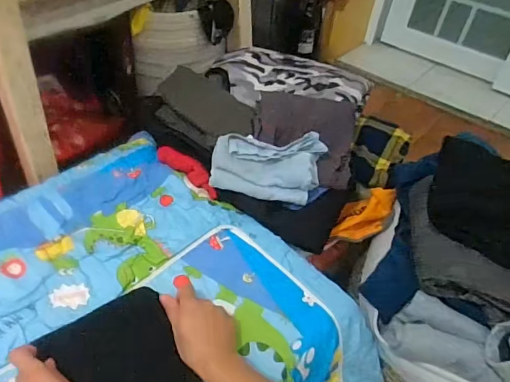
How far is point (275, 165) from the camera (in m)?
0.705
